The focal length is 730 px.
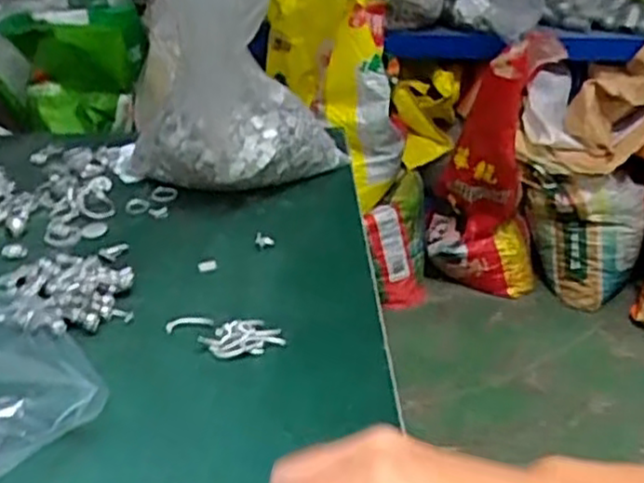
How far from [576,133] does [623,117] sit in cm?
14.3

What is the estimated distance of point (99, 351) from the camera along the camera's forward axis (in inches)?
18.56

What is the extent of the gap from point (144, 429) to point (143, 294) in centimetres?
12.1

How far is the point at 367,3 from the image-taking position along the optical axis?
4.722ft

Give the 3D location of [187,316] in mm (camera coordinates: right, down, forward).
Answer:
(-89, 50, 495)

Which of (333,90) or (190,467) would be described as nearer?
(190,467)

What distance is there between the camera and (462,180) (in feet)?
5.261

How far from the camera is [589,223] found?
5.705 feet

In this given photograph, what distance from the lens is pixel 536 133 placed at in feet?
5.952

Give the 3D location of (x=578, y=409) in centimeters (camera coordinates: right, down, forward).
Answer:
(53.6, 35.0, 151.3)

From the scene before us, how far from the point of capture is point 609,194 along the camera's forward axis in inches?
68.12

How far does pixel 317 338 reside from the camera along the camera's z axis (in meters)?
0.478

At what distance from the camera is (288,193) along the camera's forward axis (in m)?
0.634

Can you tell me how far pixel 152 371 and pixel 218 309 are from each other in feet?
0.207

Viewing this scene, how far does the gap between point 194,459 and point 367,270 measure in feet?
0.666

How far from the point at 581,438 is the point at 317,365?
1.211m

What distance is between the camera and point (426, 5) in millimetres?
1651

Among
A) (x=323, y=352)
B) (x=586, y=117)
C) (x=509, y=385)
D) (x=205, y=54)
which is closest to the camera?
(x=323, y=352)

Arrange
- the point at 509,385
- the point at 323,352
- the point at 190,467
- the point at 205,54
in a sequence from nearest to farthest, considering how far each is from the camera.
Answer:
the point at 190,467 → the point at 323,352 → the point at 205,54 → the point at 509,385

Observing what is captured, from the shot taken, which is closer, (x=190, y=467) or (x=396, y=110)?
(x=190, y=467)

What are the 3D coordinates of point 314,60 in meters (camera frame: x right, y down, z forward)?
(-0.016, -0.378, 1.512)

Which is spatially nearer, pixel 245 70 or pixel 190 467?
pixel 190 467

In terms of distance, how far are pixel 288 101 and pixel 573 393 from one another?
3.823ft
